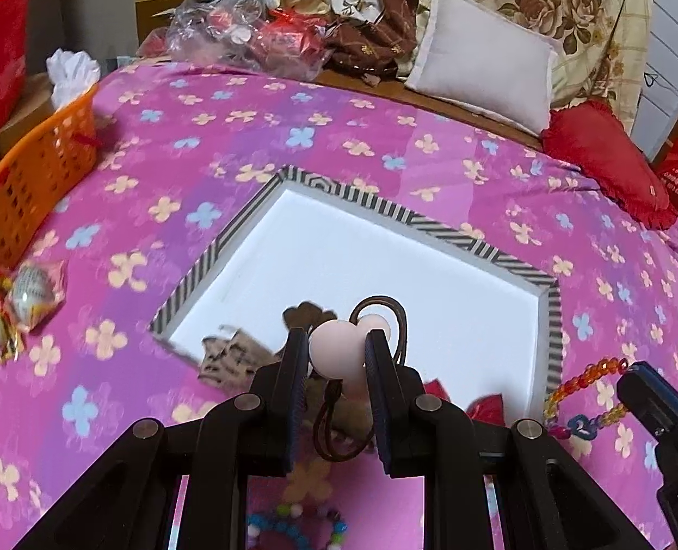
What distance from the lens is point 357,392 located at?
0.123 metres

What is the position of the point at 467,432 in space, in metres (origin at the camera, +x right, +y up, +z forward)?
(0.030, -0.037, 0.067)

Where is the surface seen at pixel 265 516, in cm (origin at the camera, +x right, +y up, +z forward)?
(-5.1, -17.2, 18.9)

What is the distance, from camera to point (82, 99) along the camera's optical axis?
272mm

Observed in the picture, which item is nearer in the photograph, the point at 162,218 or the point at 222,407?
the point at 222,407

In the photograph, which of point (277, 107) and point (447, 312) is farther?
point (277, 107)

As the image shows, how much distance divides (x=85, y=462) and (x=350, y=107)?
61.8 centimetres

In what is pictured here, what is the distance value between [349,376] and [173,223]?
294 millimetres

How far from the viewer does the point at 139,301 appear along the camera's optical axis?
0.888 feet

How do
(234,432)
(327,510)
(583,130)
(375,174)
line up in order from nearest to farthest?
(234,432), (327,510), (375,174), (583,130)

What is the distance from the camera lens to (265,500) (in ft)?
0.646

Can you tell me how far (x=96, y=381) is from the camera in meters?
0.219

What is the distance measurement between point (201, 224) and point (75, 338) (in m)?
0.179

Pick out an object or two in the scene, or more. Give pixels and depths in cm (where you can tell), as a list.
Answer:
- white tray (394, 254): 34.5 cm
- hair tie (377, 311)
- flowered bedspread (339, 134): 46.9 cm
- multicoloured bead bracelet (296, 547)

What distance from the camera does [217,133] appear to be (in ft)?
1.442

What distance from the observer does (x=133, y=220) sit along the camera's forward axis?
12.76 inches

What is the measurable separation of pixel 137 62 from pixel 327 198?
0.746 metres

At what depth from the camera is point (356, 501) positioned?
20.6 centimetres
